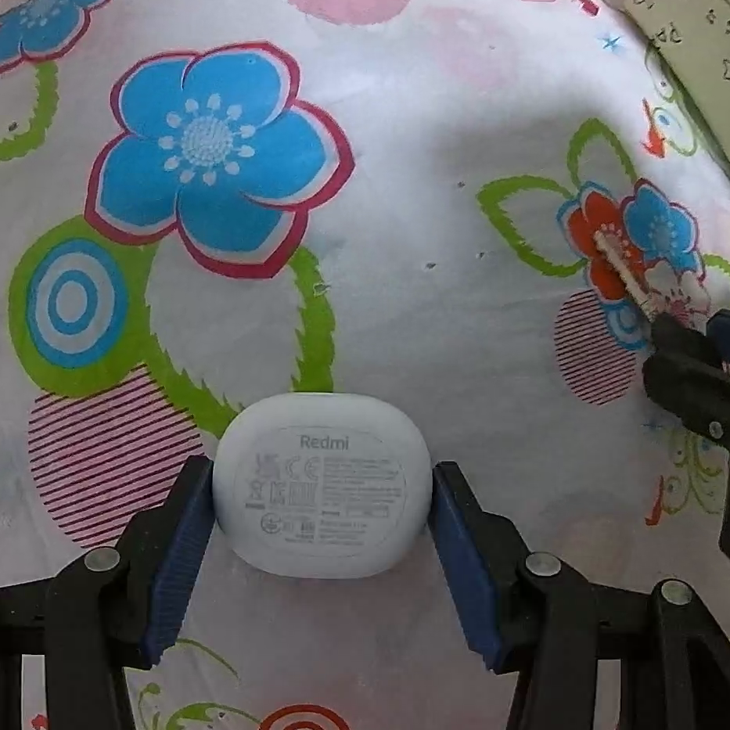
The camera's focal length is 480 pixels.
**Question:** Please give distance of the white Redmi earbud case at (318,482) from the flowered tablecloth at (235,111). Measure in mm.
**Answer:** 120 millimetres

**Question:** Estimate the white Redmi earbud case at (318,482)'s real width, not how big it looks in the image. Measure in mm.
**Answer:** 51 millimetres

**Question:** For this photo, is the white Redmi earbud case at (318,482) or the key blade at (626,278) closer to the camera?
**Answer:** the white Redmi earbud case

